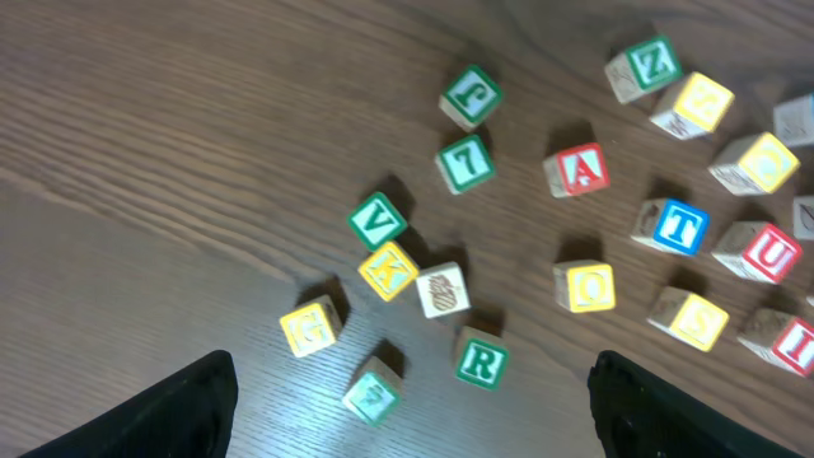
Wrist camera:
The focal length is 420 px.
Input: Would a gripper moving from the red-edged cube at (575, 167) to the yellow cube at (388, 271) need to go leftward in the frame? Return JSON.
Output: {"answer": "yes"}
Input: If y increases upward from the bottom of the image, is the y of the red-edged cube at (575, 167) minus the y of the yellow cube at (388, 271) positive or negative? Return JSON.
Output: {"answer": "positive"}
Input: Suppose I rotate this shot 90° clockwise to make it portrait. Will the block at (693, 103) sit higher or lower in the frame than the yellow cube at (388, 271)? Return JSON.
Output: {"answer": "lower"}
